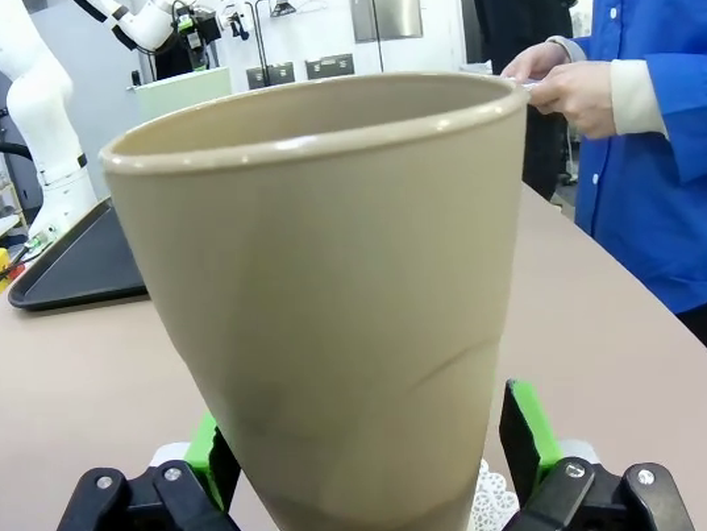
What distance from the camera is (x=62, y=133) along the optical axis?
0.799 meters

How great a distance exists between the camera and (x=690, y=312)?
17.69 inches

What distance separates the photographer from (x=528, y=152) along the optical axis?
2.241 meters

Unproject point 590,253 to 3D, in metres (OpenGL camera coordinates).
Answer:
(0.180, 0.009, -0.334)

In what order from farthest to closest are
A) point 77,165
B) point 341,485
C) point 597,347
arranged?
point 77,165
point 597,347
point 341,485

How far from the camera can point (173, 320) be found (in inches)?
2.97

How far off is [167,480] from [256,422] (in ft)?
0.105

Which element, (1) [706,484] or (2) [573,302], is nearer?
(1) [706,484]

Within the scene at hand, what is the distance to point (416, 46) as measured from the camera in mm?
3941

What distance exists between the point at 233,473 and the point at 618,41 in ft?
1.863

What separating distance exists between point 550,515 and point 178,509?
0.237ft

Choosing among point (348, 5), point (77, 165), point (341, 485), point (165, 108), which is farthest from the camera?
point (348, 5)

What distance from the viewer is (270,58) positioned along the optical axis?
3.865 meters

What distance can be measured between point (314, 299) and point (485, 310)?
0.108 ft

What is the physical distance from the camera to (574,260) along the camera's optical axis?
327mm

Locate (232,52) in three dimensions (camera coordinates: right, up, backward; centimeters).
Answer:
(-107.0, 185.7, -380.6)

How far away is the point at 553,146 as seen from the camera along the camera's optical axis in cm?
218.0

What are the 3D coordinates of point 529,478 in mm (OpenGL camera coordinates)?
(41, -50, -99)

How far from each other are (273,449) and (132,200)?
5.1 centimetres

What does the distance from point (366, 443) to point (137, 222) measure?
55 millimetres

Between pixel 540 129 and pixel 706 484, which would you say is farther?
pixel 540 129

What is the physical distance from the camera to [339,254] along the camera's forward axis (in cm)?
6.1
